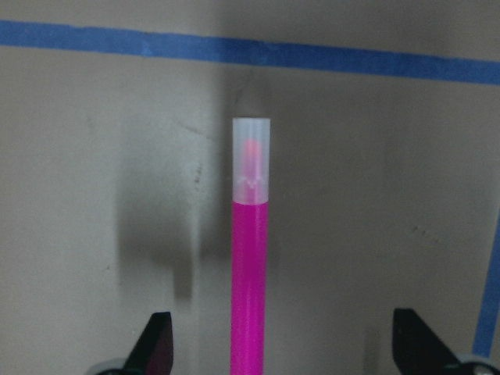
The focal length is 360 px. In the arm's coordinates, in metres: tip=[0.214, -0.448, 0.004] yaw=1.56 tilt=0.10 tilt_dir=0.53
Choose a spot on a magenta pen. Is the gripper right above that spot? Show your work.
Magenta pen: at (251, 132)
Going straight down, the gripper lands at: (278, 311)
Offset right in the image ≈ -0.011 m
Offset up in the image ≈ 0.082 m
Image right, in the arm's axes = (cos(yaw), sin(yaw)) = (cos(1.56), sin(1.56)) = (0.011, 1.000)
Image up, in the arm's axes = (-sin(yaw), cos(yaw)) = (-1.000, 0.011)
Move = offset right × image right + offset up × image up = -0.011 × (0.011, 1.000) + 0.082 × (-1.000, 0.011) = (-0.082, -0.010) m
Target = tip + move = (0.214, -0.448) + (-0.082, -0.010) = (0.132, -0.458) m
Length of the move = √((-0.082)² + (-0.010)²) = 0.083 m
Lined up (within 0.02 m)? 0.083 ≥ 0.02, so no
